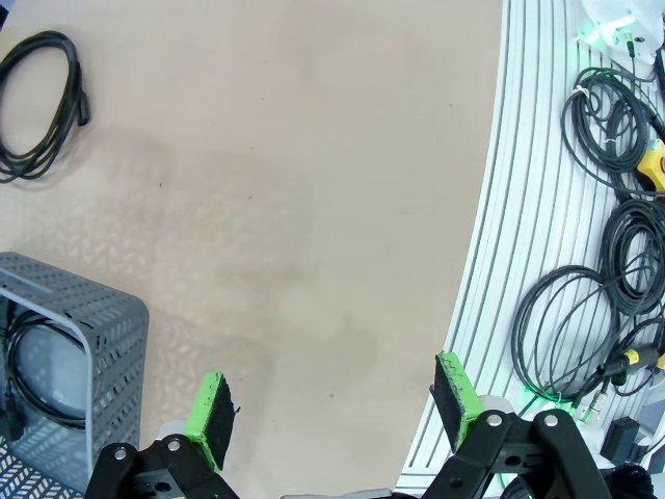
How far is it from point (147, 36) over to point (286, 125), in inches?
6.9 inches or so.
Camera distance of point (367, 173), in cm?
Point (367, 173) sits about 32.5 centimetres away.
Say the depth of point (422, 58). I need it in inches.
Approximately 12.6 inches.
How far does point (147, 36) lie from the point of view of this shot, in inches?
The camera is 11.6 inches from point (147, 36).
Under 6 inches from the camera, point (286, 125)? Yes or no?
no
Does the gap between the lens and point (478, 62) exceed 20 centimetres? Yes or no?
yes
